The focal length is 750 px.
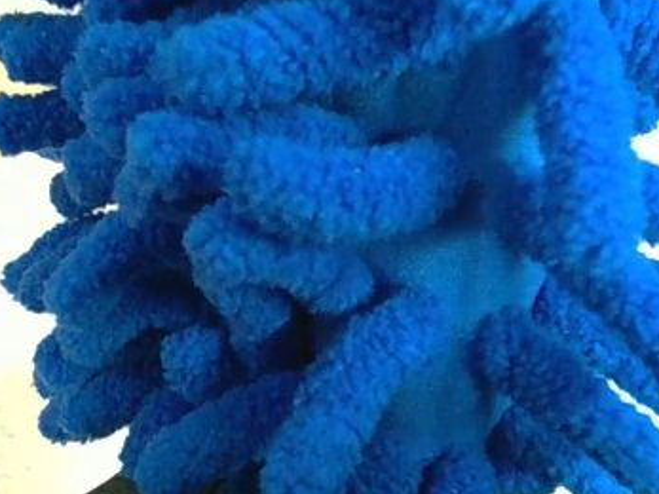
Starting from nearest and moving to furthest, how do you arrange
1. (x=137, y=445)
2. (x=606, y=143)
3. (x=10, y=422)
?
(x=606, y=143), (x=137, y=445), (x=10, y=422)

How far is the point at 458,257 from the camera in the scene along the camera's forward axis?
0.073 meters

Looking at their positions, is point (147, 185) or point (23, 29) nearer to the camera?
point (147, 185)

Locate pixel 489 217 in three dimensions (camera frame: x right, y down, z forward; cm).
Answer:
(1.5, -0.3, 7.2)

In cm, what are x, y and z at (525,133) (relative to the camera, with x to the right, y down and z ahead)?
(1.8, -1.0, 7.0)

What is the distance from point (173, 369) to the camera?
82mm

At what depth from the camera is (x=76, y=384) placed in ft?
0.303

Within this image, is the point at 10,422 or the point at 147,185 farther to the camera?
the point at 10,422

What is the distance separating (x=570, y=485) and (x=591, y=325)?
18mm

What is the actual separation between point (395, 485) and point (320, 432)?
12 mm

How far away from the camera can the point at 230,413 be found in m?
0.079

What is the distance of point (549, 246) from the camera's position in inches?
2.53

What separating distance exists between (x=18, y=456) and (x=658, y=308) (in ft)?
0.987

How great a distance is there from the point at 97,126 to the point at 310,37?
0.087 feet

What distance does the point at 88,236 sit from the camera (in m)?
0.083

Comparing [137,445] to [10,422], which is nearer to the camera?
[137,445]

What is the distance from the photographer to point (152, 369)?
9.2 centimetres

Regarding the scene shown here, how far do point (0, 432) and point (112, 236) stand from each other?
0.888ft

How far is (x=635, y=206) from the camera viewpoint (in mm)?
62

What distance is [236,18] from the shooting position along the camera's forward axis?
0.209ft

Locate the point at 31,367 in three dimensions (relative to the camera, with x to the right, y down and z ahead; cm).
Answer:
(-13.2, 5.3, 32.5)

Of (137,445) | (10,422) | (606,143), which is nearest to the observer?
(606,143)
